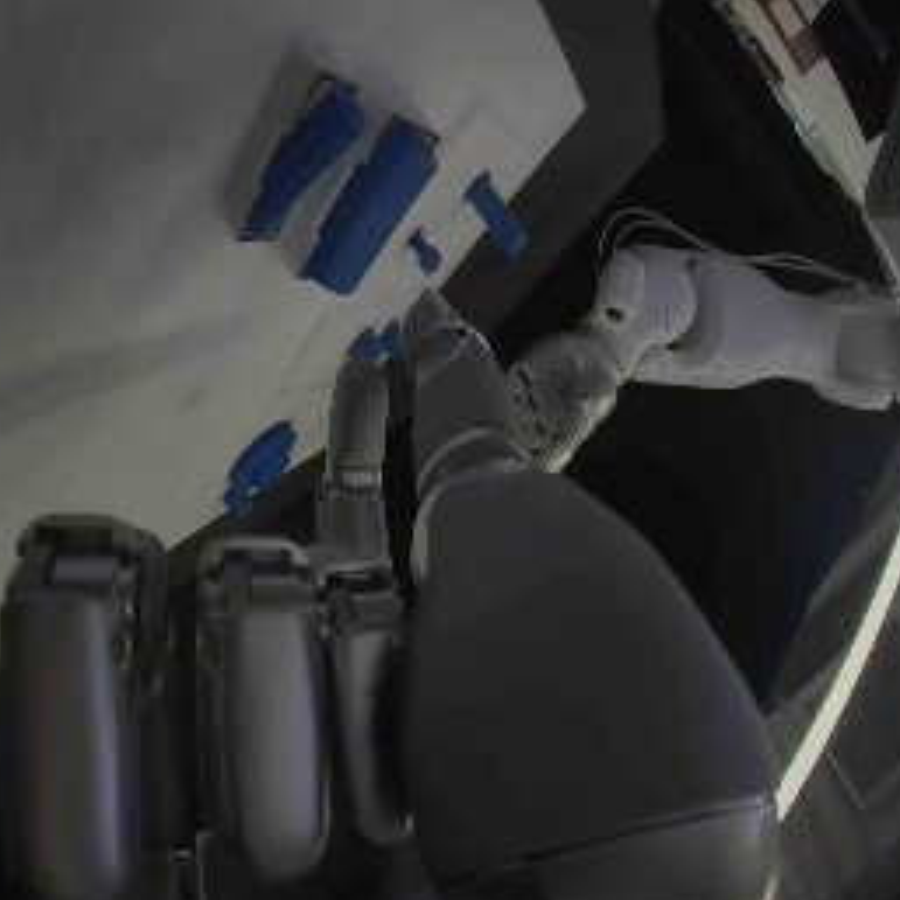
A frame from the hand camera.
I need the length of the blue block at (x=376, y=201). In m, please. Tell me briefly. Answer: Around 0.062 meters long.
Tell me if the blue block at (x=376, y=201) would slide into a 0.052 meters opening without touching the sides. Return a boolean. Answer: True
